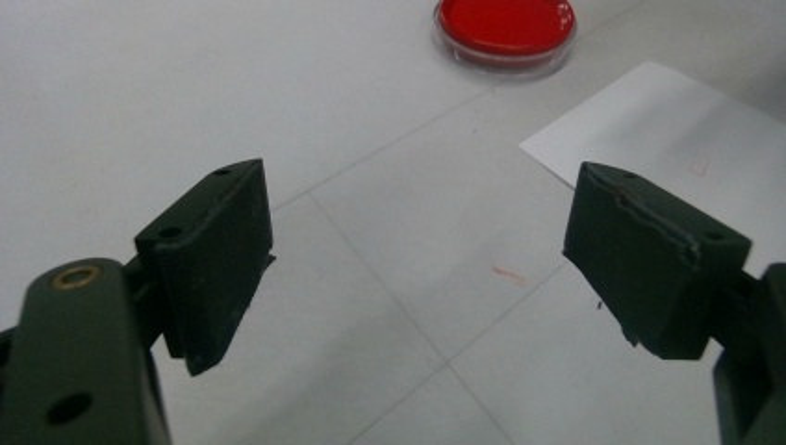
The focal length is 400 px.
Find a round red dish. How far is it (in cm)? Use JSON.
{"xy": [503, 34], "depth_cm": 21.8}
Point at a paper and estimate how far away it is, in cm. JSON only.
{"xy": [662, 127], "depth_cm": 19.5}
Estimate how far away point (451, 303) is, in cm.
14.8
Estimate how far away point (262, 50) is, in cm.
23.5
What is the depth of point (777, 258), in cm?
15.4
